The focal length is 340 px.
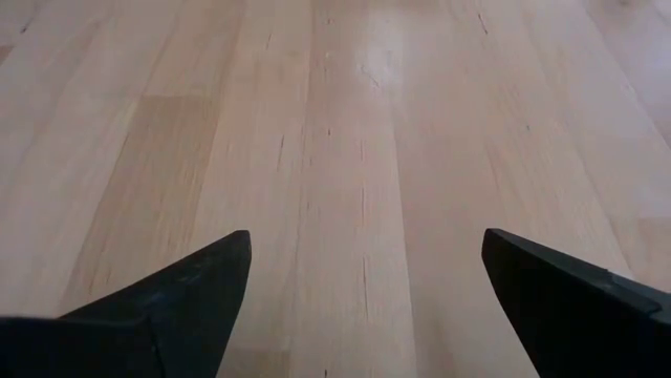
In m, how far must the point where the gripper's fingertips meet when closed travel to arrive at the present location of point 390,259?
0.041

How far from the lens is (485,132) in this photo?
0.595ft

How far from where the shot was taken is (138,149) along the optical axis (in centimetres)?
17.7

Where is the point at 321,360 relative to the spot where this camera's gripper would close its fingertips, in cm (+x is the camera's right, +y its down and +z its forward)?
(-1.6, 4.5, 1.8)

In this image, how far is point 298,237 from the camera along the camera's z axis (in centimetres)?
15.2

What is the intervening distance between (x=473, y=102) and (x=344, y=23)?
0.336 feet

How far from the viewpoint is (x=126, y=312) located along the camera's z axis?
0.059 metres

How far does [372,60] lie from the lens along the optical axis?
210mm

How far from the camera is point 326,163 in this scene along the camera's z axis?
6.77 inches

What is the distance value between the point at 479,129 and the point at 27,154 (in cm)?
23.8

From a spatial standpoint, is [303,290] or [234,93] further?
[234,93]

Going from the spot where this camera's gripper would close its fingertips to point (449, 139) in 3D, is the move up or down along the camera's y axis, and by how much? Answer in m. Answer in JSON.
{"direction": "up", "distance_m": 0.046}

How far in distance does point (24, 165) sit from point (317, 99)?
0.508ft

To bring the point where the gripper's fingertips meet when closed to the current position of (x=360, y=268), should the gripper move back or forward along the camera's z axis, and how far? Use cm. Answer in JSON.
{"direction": "forward", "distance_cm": 3.6}

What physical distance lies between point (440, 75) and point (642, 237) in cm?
12.8

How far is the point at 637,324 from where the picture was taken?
0.059 metres

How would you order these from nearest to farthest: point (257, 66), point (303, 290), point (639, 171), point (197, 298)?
point (197, 298), point (303, 290), point (639, 171), point (257, 66)

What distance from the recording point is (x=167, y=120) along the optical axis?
0.187 metres

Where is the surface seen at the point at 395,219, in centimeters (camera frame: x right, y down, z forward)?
(2.8, 1.3, 15.6)

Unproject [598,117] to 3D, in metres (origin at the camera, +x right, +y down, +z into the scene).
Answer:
(0.145, -0.041, 0.186)

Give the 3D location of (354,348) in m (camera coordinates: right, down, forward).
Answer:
(0.007, 0.060, 0.129)

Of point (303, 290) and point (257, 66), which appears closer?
point (303, 290)

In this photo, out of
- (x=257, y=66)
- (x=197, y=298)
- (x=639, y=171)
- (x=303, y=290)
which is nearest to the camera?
(x=197, y=298)

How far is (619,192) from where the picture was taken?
16.2cm

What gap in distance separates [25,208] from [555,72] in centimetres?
29.4

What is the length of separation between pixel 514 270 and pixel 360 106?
0.126m
